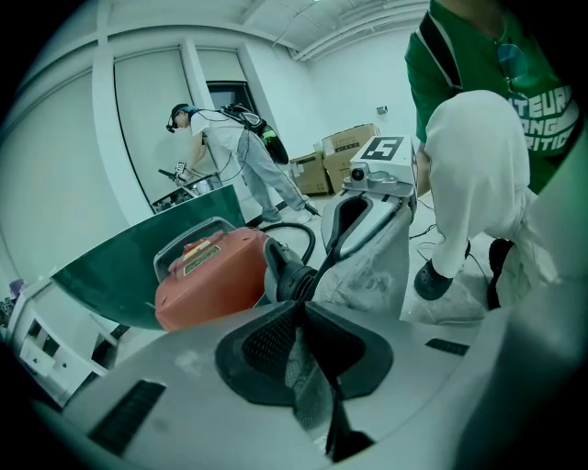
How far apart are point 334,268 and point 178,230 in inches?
27.78

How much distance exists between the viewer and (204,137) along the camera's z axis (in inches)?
45.16

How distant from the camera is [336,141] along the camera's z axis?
1231 mm

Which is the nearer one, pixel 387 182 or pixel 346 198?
pixel 387 182

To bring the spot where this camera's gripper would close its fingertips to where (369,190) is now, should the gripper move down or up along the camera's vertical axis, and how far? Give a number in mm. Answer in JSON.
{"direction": "up", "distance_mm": 112}

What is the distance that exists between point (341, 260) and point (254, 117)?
1336mm

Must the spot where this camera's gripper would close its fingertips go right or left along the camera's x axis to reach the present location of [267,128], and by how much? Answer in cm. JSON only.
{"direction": "left", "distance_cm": 26.6}

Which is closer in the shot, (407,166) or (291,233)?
(407,166)

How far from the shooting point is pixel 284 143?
169.7 cm

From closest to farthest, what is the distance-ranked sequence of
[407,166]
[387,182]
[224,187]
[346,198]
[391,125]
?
[407,166] → [387,182] → [346,198] → [224,187] → [391,125]

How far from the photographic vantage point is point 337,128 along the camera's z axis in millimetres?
2231

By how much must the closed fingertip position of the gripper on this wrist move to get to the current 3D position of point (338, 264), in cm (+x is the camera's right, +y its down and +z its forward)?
(3.0, -2.5, 1.7)

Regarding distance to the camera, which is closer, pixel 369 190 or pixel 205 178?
pixel 369 190

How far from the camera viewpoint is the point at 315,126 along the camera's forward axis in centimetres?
210.6

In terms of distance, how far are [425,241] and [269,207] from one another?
1.242m

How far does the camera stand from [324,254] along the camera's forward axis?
795 millimetres

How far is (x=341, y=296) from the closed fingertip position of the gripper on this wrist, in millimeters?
30

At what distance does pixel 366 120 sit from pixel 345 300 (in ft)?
10.050

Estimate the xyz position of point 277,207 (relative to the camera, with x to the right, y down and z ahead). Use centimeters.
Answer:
(-25.9, -35.5, 175.1)

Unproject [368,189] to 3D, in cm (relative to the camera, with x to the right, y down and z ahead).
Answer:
(9.4, -6.0, 17.0)

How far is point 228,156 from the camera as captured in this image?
4.131ft

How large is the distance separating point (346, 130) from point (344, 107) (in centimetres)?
164.1

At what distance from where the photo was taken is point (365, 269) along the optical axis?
0.378 feet

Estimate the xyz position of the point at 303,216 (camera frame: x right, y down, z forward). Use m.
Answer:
(0.049, -0.167, 1.241)

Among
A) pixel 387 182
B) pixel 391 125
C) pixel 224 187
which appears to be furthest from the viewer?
pixel 391 125

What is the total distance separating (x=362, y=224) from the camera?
13.9cm

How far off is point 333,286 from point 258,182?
125.8 cm
